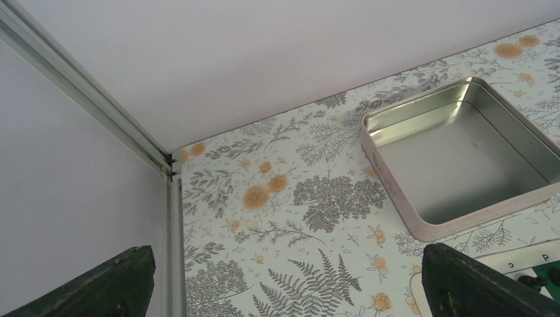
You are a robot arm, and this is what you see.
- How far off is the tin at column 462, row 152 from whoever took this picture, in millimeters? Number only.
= 407
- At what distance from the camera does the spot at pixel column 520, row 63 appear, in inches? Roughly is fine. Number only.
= 18
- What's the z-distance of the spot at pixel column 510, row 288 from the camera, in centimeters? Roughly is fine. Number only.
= 6
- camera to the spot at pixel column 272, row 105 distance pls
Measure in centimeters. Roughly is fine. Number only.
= 52
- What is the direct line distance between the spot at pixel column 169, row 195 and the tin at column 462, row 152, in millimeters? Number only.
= 493
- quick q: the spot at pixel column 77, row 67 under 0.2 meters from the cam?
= no
